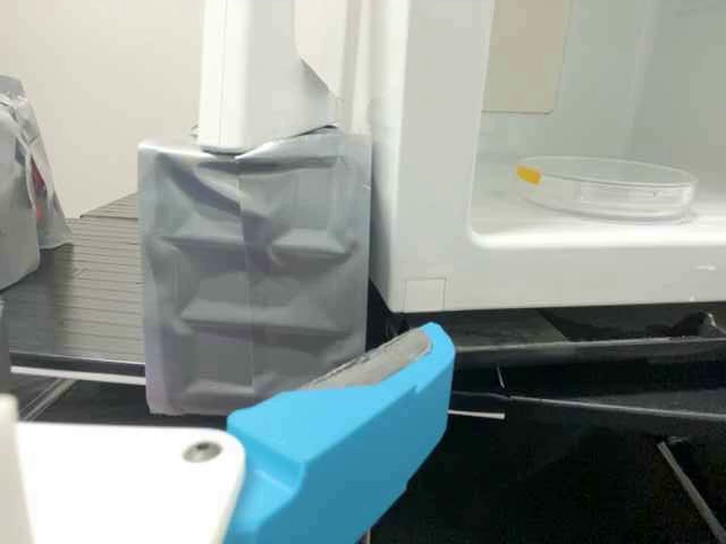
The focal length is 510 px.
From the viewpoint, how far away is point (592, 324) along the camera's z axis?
0.826 ft

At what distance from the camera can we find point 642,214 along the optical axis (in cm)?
27.2

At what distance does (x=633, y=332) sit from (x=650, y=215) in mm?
66

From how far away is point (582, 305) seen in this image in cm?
24.4

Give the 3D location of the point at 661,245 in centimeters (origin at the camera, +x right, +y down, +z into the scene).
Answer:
(13.7, -1.2, 23.6)

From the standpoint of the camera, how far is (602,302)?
243mm

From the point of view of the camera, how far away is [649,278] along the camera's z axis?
0.787 feet

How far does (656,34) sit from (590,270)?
31.8 cm

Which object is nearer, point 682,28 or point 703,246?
point 703,246

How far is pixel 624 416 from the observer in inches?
8.91

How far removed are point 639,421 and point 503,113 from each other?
31.4 centimetres

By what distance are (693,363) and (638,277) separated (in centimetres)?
5.9

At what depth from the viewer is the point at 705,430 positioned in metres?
0.22

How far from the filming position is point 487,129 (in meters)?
0.47

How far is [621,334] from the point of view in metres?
0.25

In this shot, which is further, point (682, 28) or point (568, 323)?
point (682, 28)

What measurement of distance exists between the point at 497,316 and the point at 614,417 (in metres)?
0.07

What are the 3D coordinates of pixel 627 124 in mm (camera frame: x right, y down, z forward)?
(240, -133, 465)

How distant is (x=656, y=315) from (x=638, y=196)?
0.06 meters

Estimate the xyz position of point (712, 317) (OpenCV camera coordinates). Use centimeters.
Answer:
(17.0, 2.3, 24.9)
